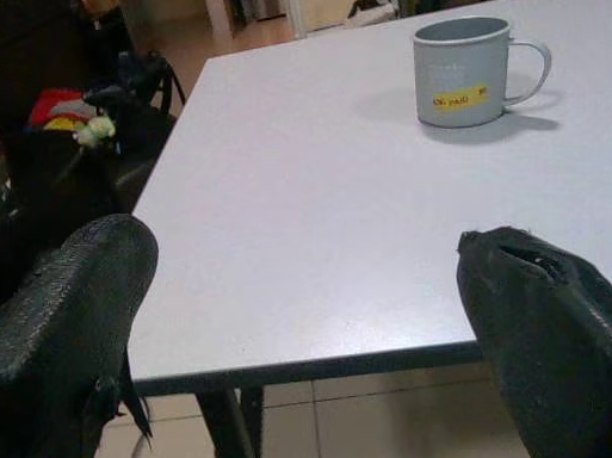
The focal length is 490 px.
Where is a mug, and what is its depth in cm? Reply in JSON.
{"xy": [464, 70], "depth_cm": 39.4}
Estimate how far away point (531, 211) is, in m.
0.31
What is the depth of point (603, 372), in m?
0.06
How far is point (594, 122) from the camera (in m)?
0.39
